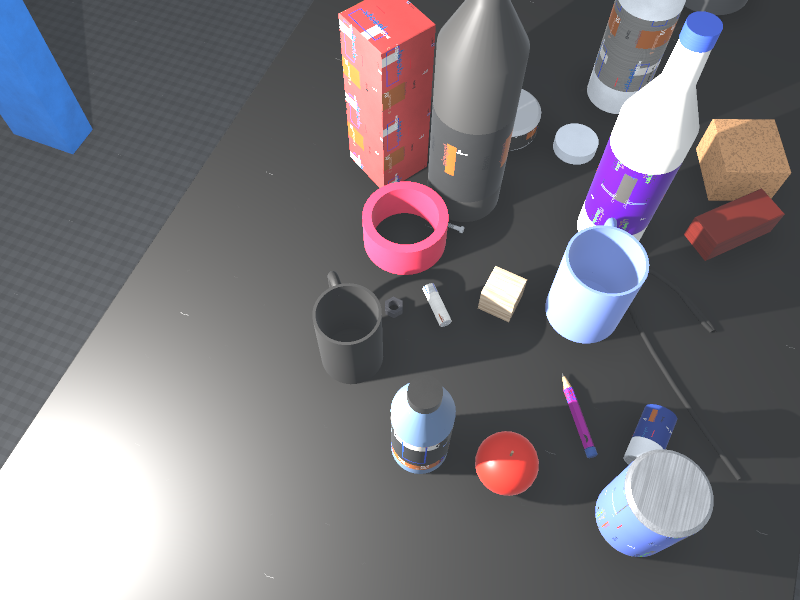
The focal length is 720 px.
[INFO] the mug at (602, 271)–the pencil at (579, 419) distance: 17.0 cm
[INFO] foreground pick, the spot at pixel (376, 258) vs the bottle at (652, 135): the bottle at (652, 135)
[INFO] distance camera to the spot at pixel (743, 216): 82.2 cm
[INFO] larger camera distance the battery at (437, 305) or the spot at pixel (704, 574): the battery at (437, 305)
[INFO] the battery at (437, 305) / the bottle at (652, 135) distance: 27.9 cm
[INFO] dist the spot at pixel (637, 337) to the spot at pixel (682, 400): 8.2 cm
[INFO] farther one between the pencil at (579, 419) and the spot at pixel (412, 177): the spot at pixel (412, 177)
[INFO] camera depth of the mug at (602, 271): 79.6 cm
